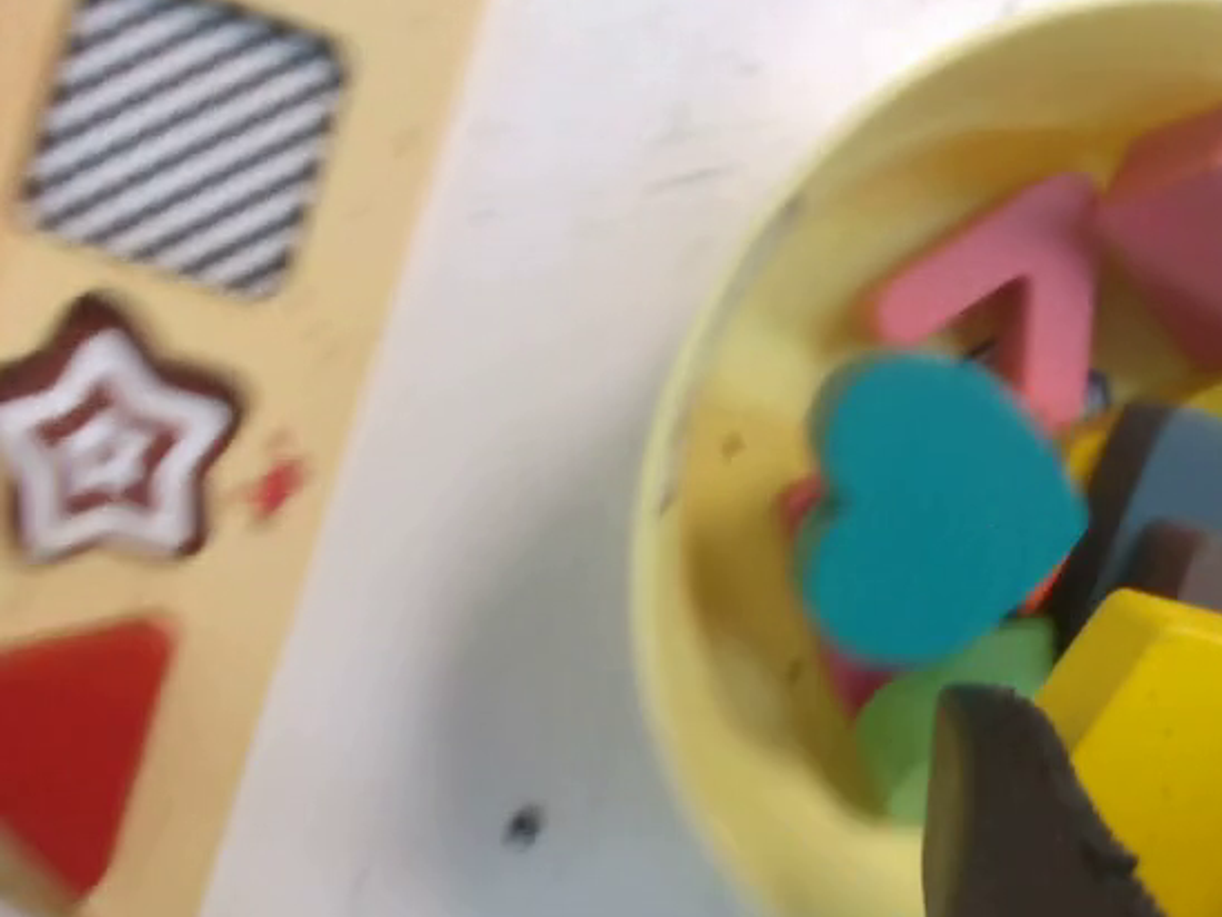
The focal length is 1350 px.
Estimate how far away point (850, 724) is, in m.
0.187
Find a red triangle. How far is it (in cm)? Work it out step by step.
Position in the image: (76, 692)
Edge pixels: (31, 848), (92, 629)
Apparent size = sqrt((92 - 31)**2 + (848 - 629)**2) = 227 px
True size ~ 3.0 cm
Distance from the camera = focal length * true size / apparent size = 1350 * 3.0 / 227 = 17.8 cm
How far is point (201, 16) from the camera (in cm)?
17.2
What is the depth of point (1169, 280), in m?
0.181
